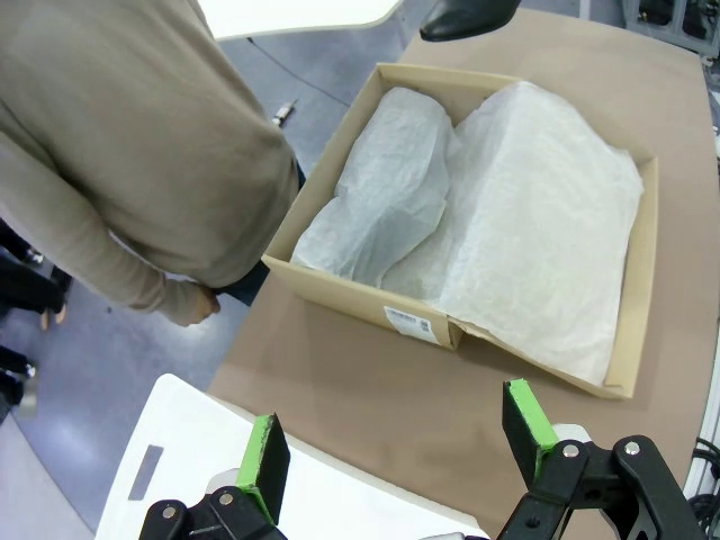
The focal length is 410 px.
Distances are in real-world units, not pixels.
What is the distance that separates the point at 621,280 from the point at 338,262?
13.49 inches

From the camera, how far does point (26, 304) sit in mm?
1814

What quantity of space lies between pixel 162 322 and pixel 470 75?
5.789 feet

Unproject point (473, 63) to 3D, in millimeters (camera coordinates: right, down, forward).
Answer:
(205, -386, 654)

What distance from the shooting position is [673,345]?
0.380 meters

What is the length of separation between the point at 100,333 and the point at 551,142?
2236 millimetres

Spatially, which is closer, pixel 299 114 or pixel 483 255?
pixel 483 255

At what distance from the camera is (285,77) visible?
221.2cm

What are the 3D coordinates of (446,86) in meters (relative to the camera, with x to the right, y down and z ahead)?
(0.120, -0.266, 0.520)

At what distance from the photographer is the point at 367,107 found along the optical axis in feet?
1.792

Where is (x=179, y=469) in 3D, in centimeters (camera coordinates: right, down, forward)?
(-21.4, 22.9, 41.4)

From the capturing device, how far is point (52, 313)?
2.098 meters

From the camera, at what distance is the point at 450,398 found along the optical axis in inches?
17.16

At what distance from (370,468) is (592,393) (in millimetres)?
262

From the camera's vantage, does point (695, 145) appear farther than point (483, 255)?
Yes

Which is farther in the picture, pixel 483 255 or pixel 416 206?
pixel 416 206

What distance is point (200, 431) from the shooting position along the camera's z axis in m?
0.440

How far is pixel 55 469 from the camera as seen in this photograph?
1621 mm

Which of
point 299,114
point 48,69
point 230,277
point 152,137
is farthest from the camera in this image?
point 299,114

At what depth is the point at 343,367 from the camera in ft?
1.591

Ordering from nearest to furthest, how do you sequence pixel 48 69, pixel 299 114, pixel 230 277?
pixel 48 69 < pixel 230 277 < pixel 299 114

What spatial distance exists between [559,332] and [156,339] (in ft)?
5.964

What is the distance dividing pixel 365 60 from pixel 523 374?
83.85 inches
